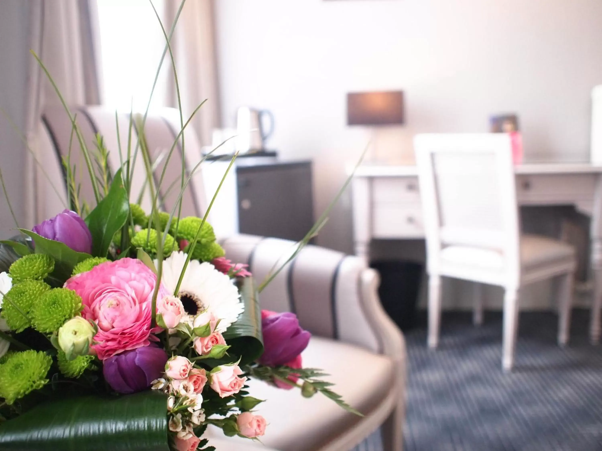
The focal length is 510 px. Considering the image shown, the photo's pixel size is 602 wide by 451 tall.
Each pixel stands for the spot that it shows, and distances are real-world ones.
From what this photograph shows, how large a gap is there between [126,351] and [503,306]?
2.36 metres

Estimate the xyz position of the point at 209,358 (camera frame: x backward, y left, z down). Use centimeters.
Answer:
(-42, 7, 11)

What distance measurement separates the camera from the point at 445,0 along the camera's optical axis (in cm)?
227

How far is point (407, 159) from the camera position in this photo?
238 cm

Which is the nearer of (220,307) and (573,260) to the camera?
(220,307)

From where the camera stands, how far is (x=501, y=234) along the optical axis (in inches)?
69.1

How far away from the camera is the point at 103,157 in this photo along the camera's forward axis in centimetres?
52

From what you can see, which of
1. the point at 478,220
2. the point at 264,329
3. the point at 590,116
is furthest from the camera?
the point at 590,116

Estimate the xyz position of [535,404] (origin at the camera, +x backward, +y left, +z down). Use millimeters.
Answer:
(-1578, -722, 554)

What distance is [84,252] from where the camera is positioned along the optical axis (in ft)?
1.42

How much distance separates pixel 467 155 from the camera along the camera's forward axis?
174 centimetres

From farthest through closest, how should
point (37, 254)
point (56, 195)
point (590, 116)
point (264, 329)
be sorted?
point (590, 116), point (56, 195), point (264, 329), point (37, 254)

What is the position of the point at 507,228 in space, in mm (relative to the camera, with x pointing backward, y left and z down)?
(-1721, -693, 10)

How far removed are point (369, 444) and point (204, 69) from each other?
5.37 feet

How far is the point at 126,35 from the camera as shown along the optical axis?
1870 millimetres

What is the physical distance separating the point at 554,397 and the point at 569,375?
0.19 m

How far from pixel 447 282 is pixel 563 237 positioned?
0.55 meters

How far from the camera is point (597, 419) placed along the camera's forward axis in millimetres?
1485

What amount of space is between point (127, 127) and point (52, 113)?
0.18 meters

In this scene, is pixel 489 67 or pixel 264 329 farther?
pixel 489 67

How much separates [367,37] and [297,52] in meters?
0.32

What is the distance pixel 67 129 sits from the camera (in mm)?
1024

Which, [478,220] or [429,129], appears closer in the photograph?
[478,220]
